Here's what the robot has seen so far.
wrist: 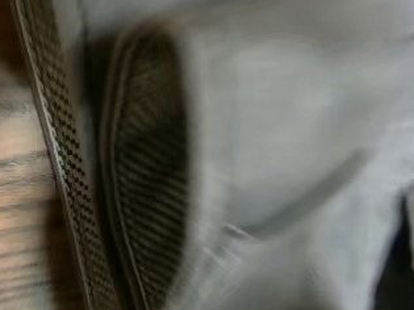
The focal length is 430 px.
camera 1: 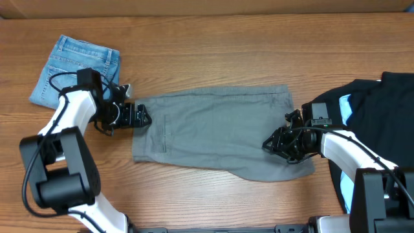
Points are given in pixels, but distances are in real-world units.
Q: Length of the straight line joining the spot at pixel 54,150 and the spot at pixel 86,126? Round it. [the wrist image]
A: 1 centimeter
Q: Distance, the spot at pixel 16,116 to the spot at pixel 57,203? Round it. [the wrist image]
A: 2 centimeters
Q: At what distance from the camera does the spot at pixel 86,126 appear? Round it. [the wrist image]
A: 10 centimeters
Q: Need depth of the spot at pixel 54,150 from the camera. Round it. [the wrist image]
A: 10 centimeters
